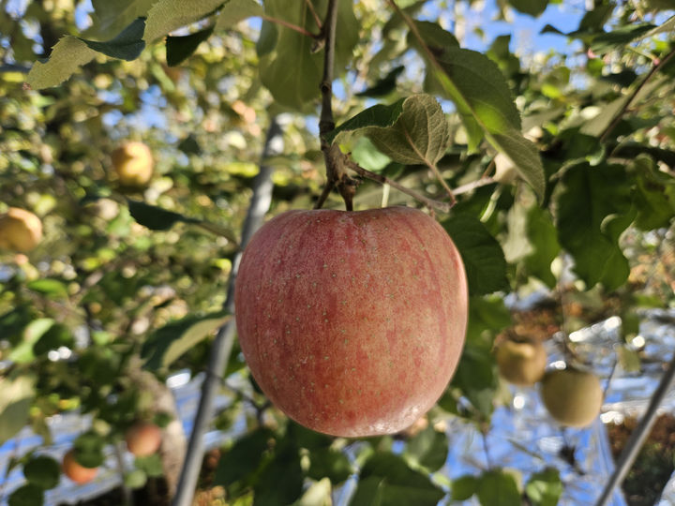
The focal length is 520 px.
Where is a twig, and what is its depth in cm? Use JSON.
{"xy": [397, 186], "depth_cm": 20.2}
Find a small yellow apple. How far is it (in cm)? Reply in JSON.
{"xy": [572, 396], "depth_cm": 58.6}
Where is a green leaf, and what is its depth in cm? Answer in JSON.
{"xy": [484, 104], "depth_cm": 21.2}
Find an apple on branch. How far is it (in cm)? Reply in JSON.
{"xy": [352, 316], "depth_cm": 18.9}
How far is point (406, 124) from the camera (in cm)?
19.8
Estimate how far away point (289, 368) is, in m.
0.197
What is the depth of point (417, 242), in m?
0.202
